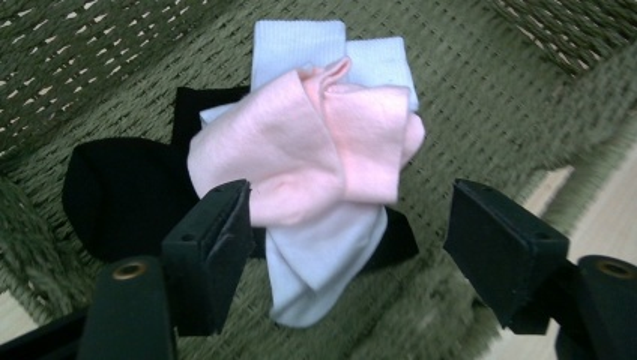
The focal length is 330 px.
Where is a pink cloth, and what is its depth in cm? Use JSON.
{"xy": [319, 138], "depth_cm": 17.4}
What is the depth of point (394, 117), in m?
0.175
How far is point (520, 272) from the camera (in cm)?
7.0
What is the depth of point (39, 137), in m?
0.220
